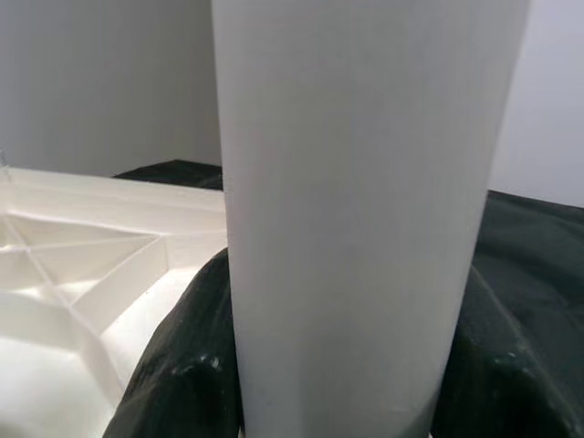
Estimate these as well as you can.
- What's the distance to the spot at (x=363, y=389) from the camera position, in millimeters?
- around 56 millimeters
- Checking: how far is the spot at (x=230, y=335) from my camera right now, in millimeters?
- around 60 millimeters
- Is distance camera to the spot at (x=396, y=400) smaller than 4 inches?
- yes
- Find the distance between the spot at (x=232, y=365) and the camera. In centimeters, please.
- around 6.0 centimeters
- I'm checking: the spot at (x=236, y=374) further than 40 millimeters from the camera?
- yes
